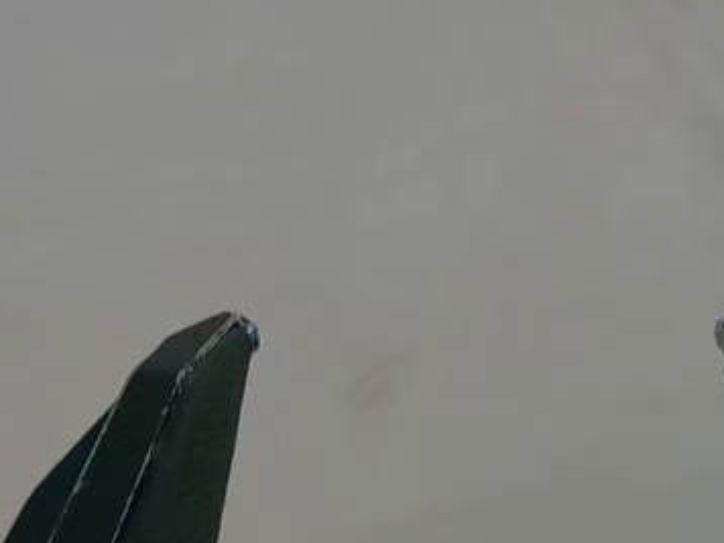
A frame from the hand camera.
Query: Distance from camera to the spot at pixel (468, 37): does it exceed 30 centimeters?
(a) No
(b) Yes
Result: b
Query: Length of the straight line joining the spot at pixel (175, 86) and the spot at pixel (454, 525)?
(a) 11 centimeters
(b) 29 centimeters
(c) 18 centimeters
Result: b
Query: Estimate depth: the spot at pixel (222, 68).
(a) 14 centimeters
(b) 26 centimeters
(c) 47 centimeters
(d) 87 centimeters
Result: c
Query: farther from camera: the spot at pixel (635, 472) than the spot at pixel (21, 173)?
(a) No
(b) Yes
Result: a
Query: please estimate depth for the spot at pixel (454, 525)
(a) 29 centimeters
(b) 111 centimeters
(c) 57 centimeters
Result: a
